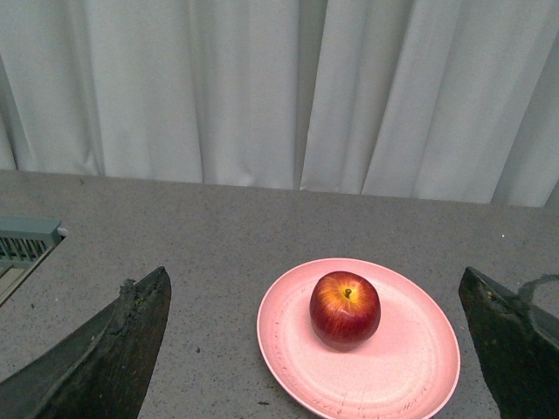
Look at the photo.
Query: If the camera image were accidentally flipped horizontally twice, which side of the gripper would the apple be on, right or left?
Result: Right.
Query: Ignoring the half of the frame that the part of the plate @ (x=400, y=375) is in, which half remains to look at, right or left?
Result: Left.
